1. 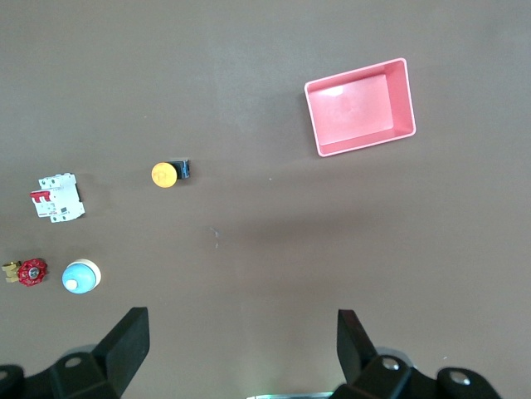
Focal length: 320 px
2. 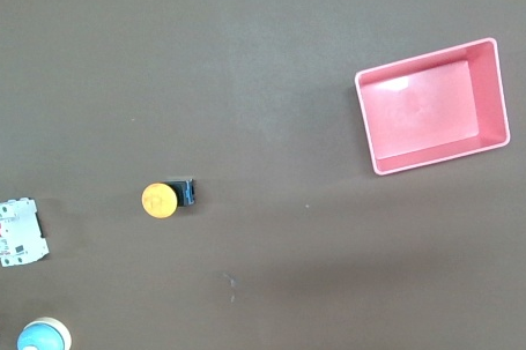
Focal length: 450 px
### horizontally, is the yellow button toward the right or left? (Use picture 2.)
Left

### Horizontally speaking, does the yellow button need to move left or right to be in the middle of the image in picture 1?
Right

